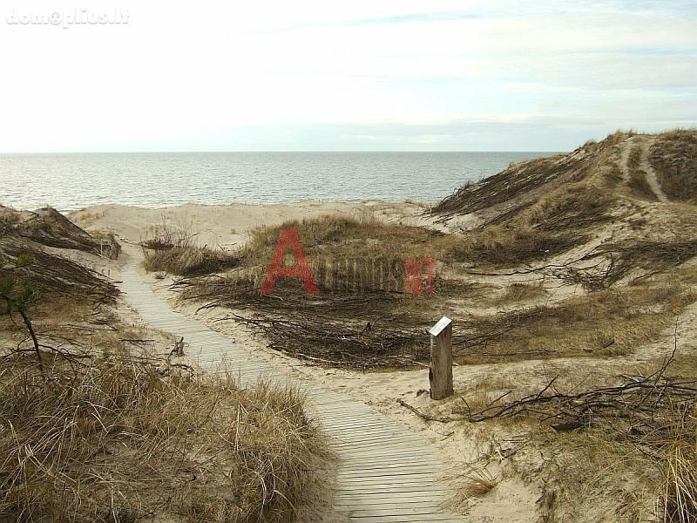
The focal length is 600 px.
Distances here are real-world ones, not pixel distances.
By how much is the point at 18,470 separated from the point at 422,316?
335 inches

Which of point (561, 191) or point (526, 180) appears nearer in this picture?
point (561, 191)

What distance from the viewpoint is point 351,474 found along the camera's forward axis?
5469mm

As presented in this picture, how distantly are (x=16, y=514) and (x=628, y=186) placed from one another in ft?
69.0

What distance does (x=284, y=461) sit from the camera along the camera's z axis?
15.6 ft

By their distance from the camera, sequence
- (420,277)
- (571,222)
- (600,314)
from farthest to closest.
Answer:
(571,222), (420,277), (600,314)

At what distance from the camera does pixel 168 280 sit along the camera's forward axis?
14938mm

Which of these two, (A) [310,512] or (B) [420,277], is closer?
(A) [310,512]

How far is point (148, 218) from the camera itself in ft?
92.2

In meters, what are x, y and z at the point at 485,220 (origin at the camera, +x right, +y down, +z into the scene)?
(5.46, -1.61, 23.75)

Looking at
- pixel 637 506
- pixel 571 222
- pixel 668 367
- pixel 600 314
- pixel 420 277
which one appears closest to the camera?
pixel 637 506

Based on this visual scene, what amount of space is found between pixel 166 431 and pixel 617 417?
406 cm

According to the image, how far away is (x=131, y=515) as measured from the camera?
13.2 ft

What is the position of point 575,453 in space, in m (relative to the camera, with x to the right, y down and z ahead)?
(1.92, 1.63, 5.06)

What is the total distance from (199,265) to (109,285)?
2500 mm

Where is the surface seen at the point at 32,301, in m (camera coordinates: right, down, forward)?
(-2.67, 0.33, 5.04)

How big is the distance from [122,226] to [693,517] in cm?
2455

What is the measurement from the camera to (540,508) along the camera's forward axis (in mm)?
4621

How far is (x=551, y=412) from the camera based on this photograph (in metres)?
5.98

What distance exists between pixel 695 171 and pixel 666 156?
1381 millimetres

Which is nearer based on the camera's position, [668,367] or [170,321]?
[668,367]

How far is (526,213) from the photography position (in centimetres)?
2084

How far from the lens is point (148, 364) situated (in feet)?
21.9
